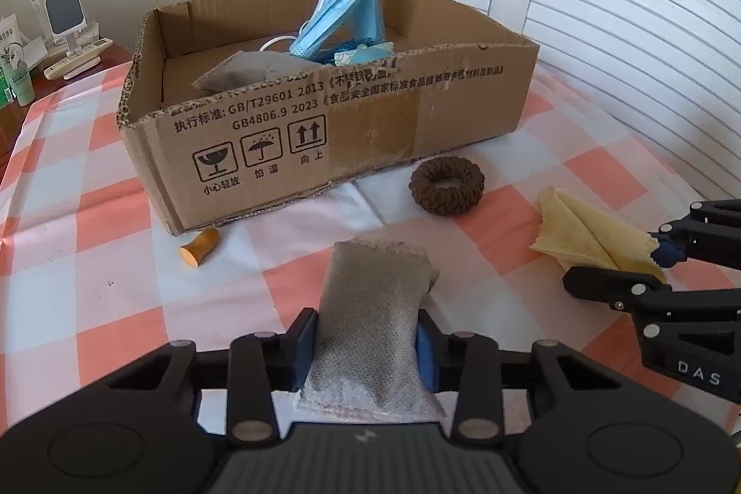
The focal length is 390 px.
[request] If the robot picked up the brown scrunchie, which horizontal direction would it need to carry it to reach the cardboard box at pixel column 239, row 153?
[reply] Left
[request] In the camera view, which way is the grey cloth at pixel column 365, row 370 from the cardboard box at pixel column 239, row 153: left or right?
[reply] Right
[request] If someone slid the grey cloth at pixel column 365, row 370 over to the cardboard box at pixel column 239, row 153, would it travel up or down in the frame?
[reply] Up
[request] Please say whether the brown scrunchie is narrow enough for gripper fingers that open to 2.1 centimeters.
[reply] No
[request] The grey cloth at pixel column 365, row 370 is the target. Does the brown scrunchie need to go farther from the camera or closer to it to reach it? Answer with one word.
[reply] Closer
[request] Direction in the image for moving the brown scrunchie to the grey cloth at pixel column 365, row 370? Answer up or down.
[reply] Down
